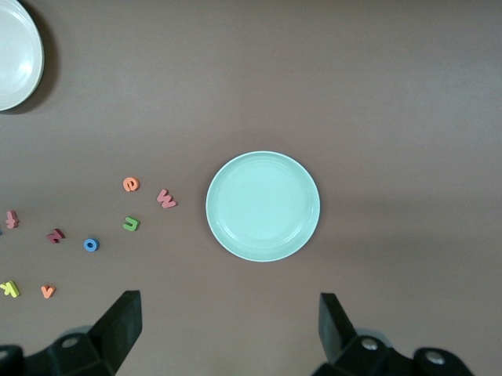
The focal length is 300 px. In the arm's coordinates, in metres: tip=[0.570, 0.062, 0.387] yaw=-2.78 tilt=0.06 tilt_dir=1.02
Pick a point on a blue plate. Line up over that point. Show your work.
Blue plate: at (262, 201)
Spot straight below the gripper: (254, 190)
Error right in the image ≈ 0.013 m
Error up in the image ≈ -0.021 m
Image right, in the arm's axes = (cos(yaw), sin(yaw)) = (cos(-2.78), sin(-2.78)) = (-0.935, -0.354)
Image up, in the arm's axes = (-sin(yaw), cos(yaw)) = (0.354, -0.935)
Move = error right × image right + error up × image up = 0.013 × (-0.935, -0.354) + (-0.021) × (0.354, -0.935) = (-0.020, 0.015) m
Goal = tip + move = (0.570, 0.062) + (-0.020, 0.015) = (0.550, 0.077) m
Length of the move = √((-0.020)² + 0.015²) = 0.025 m
Already lined up (within 0.02 m)? 0.025 ≥ 0.02, so no
